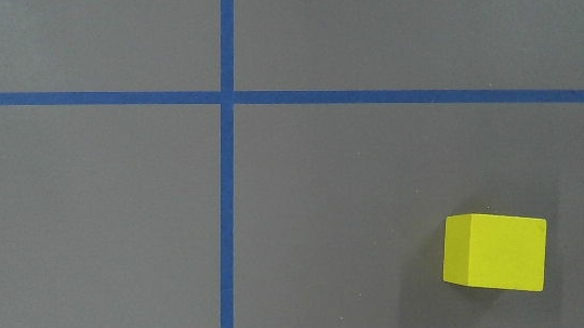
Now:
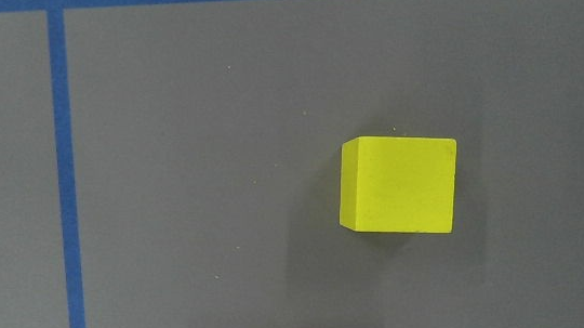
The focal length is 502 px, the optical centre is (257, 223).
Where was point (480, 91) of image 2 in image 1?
[557, 180]
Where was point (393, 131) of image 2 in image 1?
[487, 208]
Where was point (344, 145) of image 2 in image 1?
[449, 218]
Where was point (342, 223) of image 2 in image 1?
[445, 279]
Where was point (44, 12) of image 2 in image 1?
[219, 105]
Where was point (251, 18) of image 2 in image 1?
[378, 117]
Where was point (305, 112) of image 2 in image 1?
[417, 190]
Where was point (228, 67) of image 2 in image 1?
[358, 153]
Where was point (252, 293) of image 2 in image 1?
out of view
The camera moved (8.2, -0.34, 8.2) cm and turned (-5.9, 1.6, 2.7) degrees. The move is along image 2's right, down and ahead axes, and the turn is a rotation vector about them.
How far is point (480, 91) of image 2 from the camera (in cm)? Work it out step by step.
Same point in image 1: (557, 180)
Lens distortion: small
With the camera's turn undone = (557, 180) rotated by (5.9, -1.6, -2.7) degrees = (539, 115)
Parallax in x = 539 - 480 = 59 px
Pixels from centre = 539 - 257 = 282 px
Depth = (focal length × move right - pixels from centre × move ahead) / parallax = (502 × 8.2 - 282 × 8.2) / 59 = (4116.4 - 2312.4) / 59 = 1804 / 59 = 30.6 cm
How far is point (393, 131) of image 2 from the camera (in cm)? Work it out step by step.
Same point in image 1: (487, 208)
Lens distortion: small
With the camera's turn undone = (487, 208) rotated by (5.9, -1.6, -2.7) degrees = (470, 146)
Parallax in x = 470 - 393 = 77 px
Pixels from centre = 470 - 257 = 213 px
Depth = (focal length × move right - pixels from centre × move ahead) / parallax = (502 × 8.2 - 213 × 8.2) / 77 = (4116.4 - 1746.6) / 77 = 2369.8 / 77 = 30.8 cm
